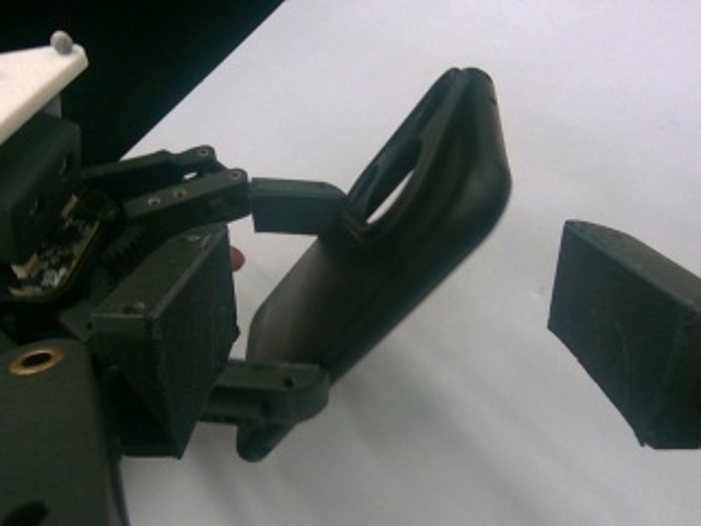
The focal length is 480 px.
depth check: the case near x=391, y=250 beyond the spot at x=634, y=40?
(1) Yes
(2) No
(2)
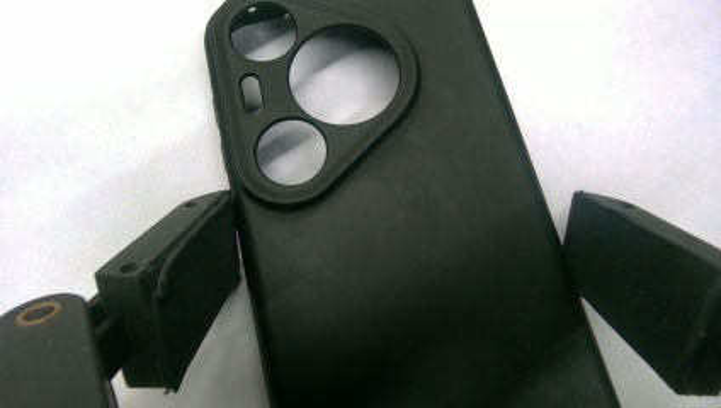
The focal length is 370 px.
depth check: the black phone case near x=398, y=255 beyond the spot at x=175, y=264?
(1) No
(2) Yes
(2)
